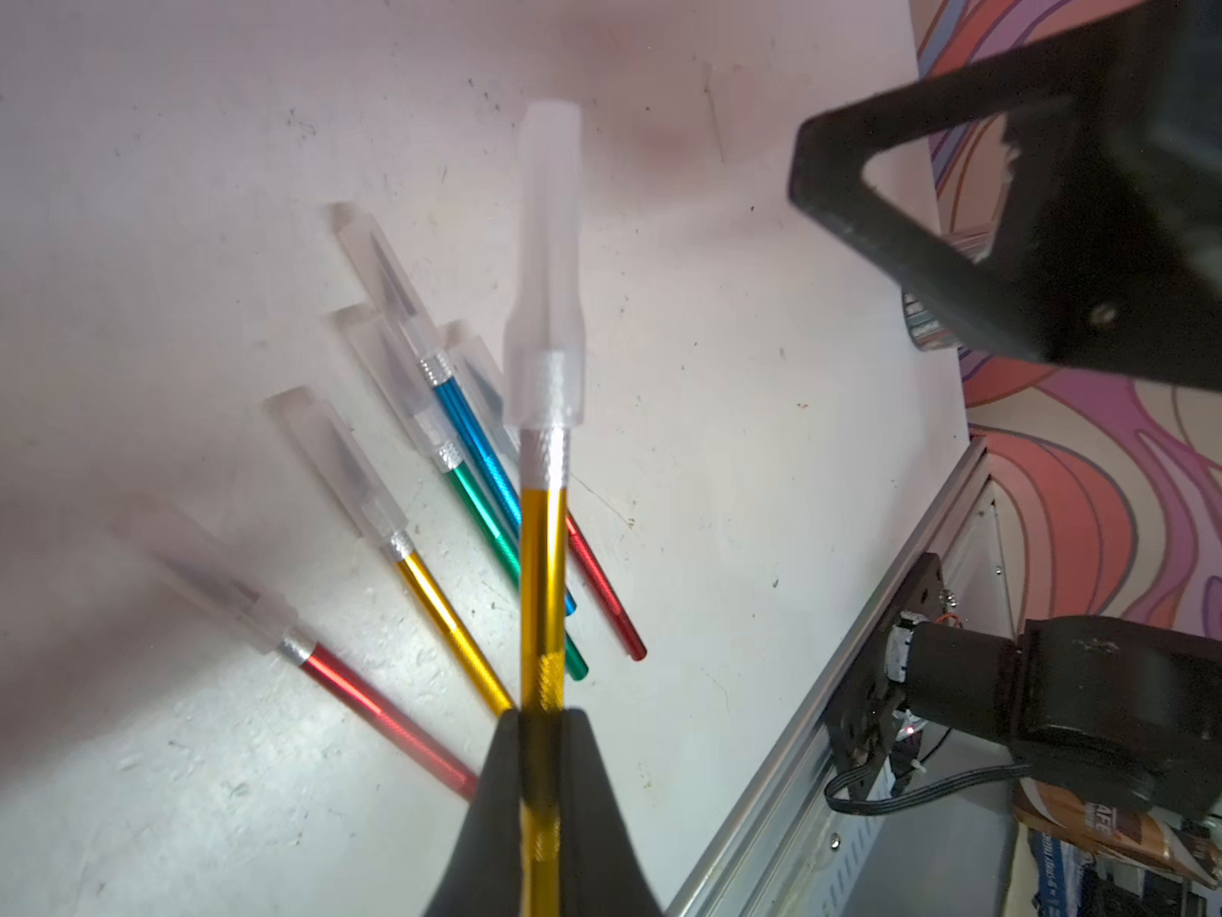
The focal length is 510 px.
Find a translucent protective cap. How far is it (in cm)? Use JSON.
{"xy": [302, 412], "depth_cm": 14.0}
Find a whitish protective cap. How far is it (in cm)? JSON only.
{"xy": [195, 568], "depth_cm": 12.5}
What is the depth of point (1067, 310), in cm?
12.5
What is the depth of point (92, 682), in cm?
11.3
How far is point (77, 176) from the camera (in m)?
0.113
